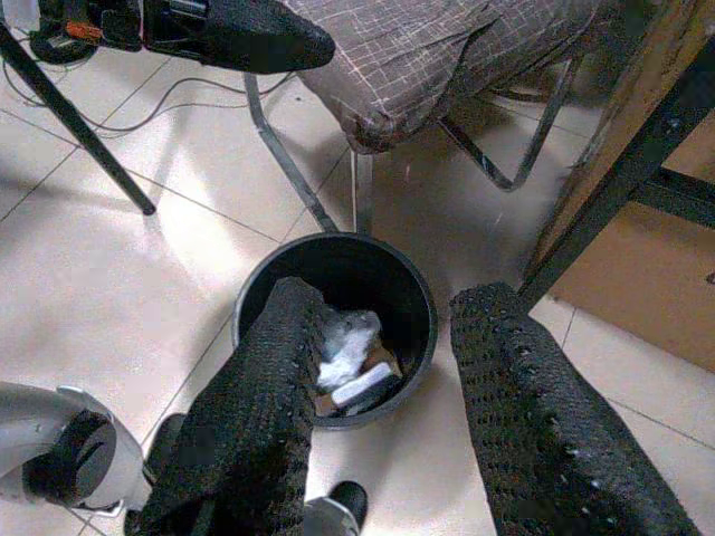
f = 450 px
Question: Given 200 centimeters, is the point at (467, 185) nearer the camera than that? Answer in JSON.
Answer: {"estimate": true}

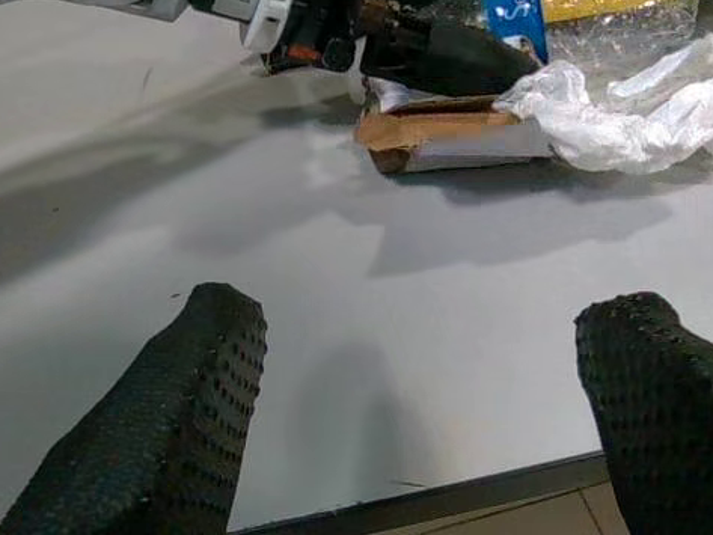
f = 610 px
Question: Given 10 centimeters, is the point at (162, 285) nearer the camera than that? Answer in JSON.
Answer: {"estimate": false}

